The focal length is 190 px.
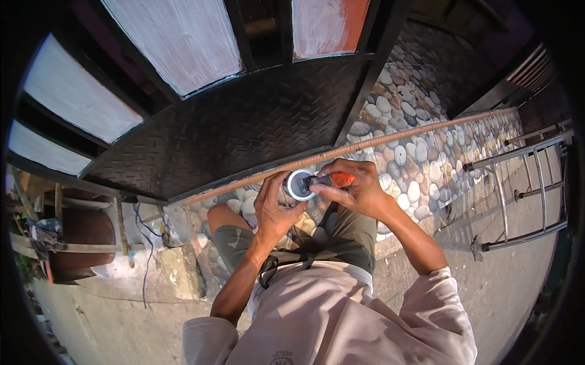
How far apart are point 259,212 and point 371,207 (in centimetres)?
19.4

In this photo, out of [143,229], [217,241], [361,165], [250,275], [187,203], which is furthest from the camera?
[143,229]

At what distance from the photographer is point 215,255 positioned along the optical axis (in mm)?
683

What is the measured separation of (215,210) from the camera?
1.971 ft

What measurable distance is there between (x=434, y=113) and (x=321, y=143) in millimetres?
695

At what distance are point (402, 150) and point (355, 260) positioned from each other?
0.52m

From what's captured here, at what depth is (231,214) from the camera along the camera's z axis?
62.3 centimetres

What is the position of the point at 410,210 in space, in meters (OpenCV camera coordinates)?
(0.524, 0.106, 0.718)

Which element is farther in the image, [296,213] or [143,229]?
[143,229]

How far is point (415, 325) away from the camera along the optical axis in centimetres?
18.1

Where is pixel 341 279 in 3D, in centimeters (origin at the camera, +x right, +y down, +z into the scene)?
(10.6, 20.8, 37.4)

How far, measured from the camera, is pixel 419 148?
71.3cm

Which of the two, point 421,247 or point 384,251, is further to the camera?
point 384,251

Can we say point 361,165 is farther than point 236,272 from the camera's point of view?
No

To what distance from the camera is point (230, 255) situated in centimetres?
51.7

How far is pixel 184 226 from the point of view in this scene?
2.302 ft

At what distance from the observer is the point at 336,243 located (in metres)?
0.55

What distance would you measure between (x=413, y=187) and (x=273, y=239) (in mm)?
686

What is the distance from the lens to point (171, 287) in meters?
0.63

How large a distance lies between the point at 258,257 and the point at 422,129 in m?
0.88

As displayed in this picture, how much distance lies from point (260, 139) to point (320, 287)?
1.198 ft

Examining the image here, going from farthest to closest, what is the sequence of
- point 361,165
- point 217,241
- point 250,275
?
1. point 217,241
2. point 250,275
3. point 361,165

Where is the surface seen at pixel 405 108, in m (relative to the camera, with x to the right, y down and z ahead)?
(0.533, -0.375, 0.718)
